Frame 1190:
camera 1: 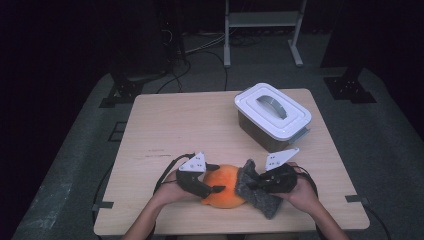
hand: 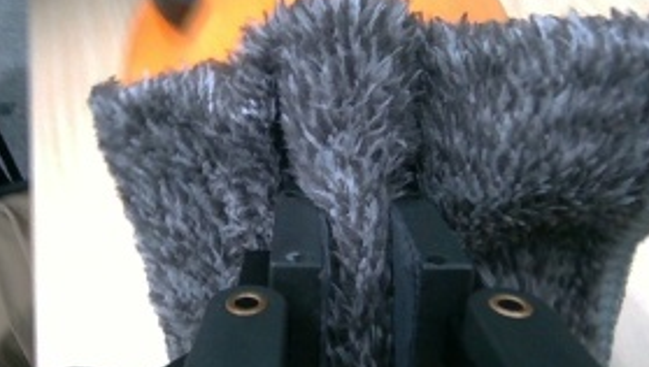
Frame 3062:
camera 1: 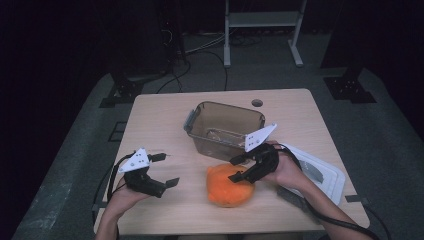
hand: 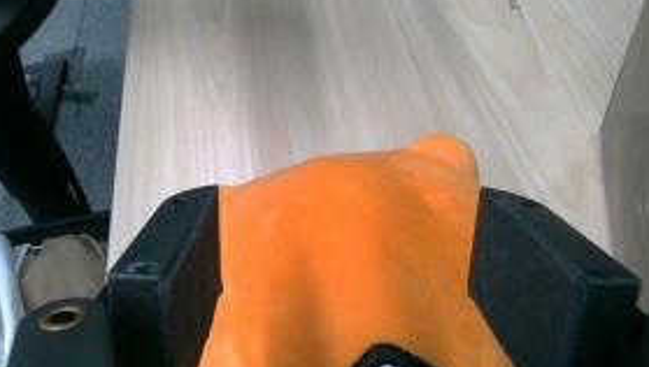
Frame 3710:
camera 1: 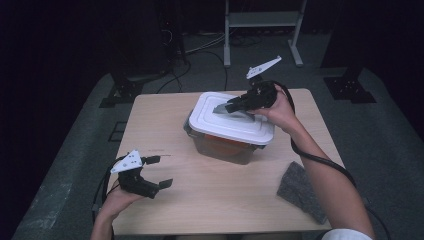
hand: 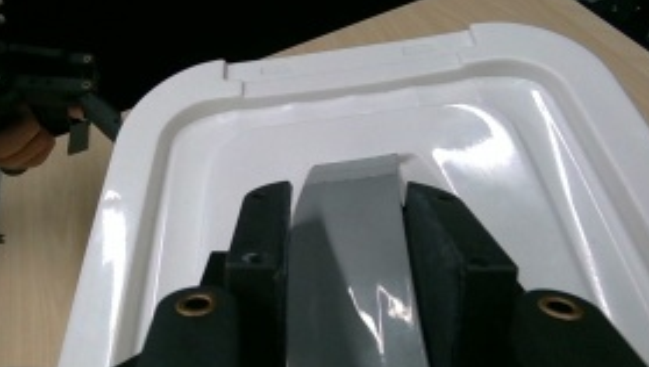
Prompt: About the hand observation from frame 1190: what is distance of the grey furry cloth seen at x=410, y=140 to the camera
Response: Looking through the camera, the grey furry cloth seen at x=410, y=140 is about 8.6 centimeters away.

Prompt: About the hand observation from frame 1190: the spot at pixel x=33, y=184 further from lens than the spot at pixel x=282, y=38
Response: yes

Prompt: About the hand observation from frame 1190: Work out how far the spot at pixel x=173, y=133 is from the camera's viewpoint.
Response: The spot at pixel x=173, y=133 sits 8.3 centimeters from the camera.

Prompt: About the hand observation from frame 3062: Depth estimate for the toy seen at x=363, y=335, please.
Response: Judging by eye, the toy seen at x=363, y=335 is 11.9 centimeters from the camera.

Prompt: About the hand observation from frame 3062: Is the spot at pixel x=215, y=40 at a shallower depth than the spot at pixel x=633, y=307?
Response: no

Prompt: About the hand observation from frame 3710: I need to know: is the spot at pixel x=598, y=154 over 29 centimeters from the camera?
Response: no

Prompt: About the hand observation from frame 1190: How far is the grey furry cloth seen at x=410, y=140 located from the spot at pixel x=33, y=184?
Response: A string stretched from the grey furry cloth seen at x=410, y=140 to the spot at pixel x=33, y=184 would measure 19.7 centimeters.

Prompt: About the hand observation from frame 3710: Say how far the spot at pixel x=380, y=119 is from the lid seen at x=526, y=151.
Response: Taking depth into account, the spot at pixel x=380, y=119 and the lid seen at x=526, y=151 are 4.5 centimeters apart.

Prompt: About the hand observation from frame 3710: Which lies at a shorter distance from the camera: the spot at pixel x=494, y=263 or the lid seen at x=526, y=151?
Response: Of the spot at pixel x=494, y=263 and the lid seen at x=526, y=151, the shallower in depth is the spot at pixel x=494, y=263.

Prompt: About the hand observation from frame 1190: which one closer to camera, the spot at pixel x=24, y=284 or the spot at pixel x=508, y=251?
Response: Of the spot at pixel x=24, y=284 and the spot at pixel x=508, y=251, the one in front from the camera's view is the spot at pixel x=508, y=251.

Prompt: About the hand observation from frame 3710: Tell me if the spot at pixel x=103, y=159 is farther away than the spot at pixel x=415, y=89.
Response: yes

